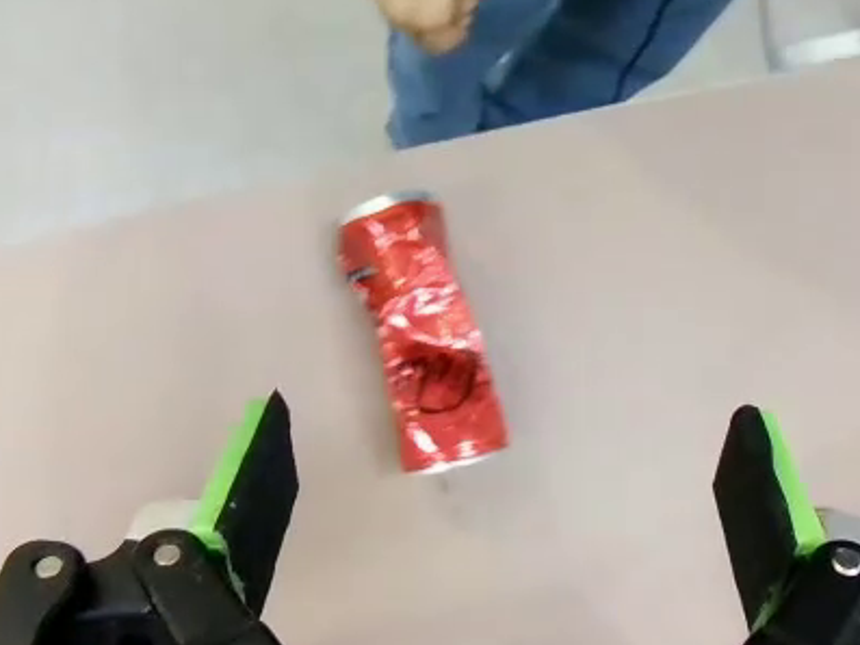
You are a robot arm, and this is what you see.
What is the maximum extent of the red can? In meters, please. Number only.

0.13

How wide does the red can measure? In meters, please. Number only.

0.04

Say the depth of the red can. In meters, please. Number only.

0.36

